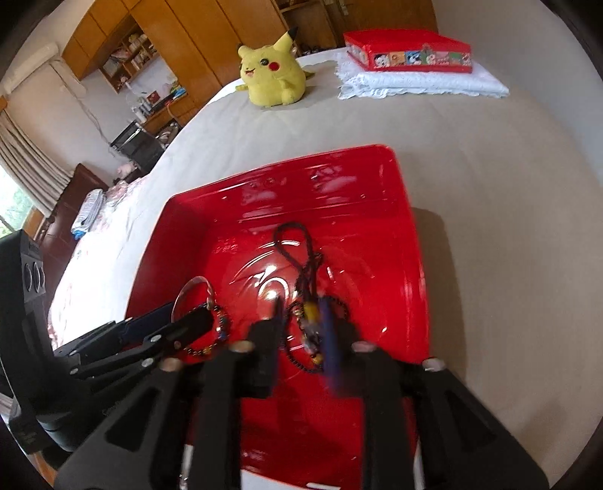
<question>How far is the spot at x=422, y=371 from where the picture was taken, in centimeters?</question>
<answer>Its depth is about 6.3 centimeters.</answer>
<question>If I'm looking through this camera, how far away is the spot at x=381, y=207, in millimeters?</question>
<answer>Depth: 209 millimeters.</answer>
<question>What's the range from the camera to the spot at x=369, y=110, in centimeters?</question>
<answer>31.0 centimeters or so.</answer>
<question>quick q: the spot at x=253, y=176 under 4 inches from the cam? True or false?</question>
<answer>False.</answer>
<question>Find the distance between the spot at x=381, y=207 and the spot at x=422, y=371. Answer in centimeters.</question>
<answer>Estimated: 17.1 centimeters.</answer>
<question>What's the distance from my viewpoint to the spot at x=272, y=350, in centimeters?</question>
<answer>Around 7.7 centimeters.</answer>
